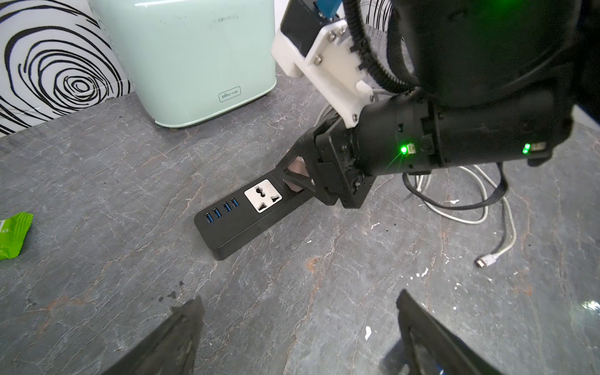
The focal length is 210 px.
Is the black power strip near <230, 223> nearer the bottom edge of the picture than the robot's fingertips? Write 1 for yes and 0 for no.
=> 0
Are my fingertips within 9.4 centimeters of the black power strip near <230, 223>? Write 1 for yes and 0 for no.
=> 0
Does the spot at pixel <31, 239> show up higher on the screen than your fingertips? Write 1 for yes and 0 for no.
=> 1
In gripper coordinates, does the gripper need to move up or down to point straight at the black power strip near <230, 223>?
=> down
